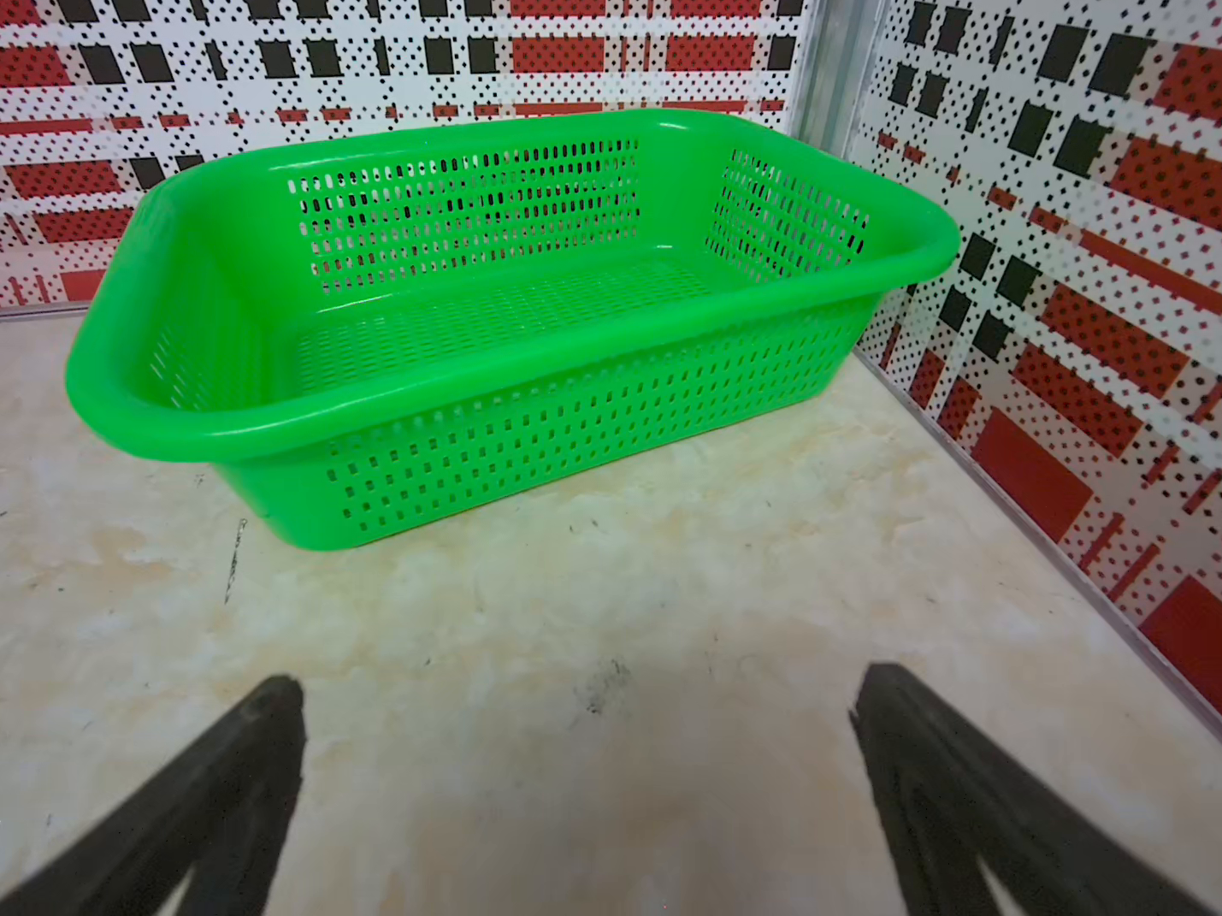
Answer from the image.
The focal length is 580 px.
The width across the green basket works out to 14 inches.
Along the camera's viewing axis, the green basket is 7 inches out.
